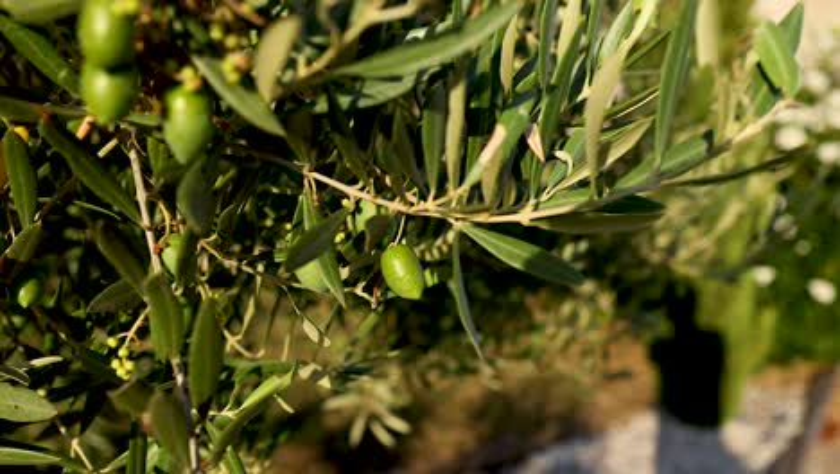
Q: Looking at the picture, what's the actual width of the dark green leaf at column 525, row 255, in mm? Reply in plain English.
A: Edge to edge, the dark green leaf at column 525, row 255 spans 9 mm.
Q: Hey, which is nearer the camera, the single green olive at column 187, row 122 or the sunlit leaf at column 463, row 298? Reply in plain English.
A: Measured from the camera, the closer of the single green olive at column 187, row 122 and the sunlit leaf at column 463, row 298 is the single green olive.
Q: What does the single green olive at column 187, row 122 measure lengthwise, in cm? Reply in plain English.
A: The estimate for the length of the single green olive at column 187, row 122 is 2.2 cm.
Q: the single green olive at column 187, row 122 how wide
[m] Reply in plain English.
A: For the single green olive at column 187, row 122, the width is 0.014 m.
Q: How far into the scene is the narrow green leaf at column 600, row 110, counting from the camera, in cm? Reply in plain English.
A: Seen from the camera, the narrow green leaf at column 600, row 110 lies at a depth of 47.3 cm.
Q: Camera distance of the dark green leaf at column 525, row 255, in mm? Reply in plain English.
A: In camera coordinates, the dark green leaf at column 525, row 255 has a depth of 526 mm.
